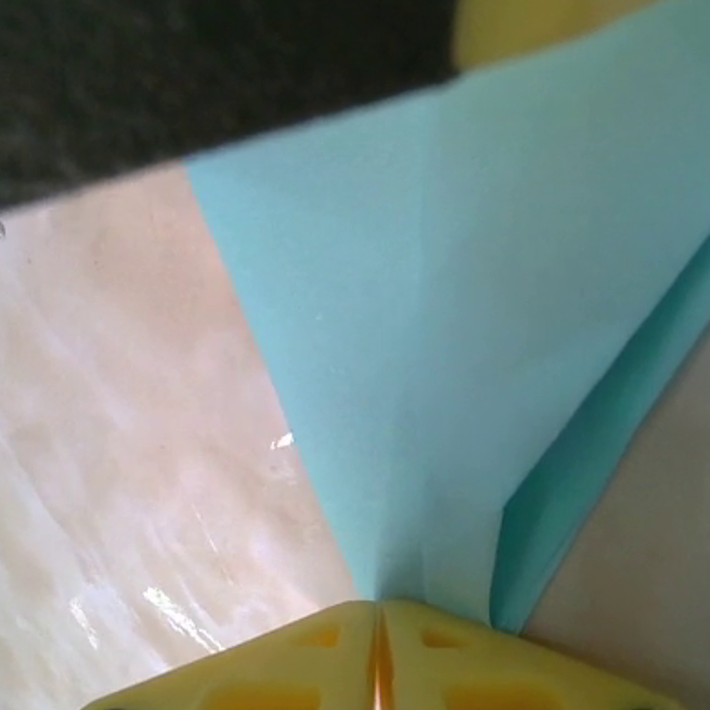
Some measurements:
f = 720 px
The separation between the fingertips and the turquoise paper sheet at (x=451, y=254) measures 5.2cm.
